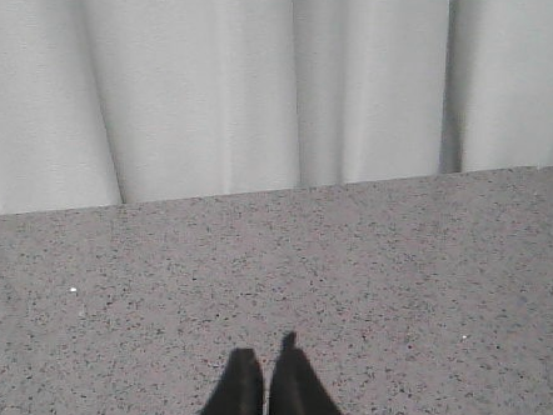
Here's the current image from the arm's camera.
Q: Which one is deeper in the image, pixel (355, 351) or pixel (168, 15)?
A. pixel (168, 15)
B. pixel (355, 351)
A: A.
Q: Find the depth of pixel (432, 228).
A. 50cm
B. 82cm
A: A.
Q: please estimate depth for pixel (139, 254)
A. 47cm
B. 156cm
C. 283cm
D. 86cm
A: A.
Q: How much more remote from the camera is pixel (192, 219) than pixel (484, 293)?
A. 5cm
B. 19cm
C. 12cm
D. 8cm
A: D.
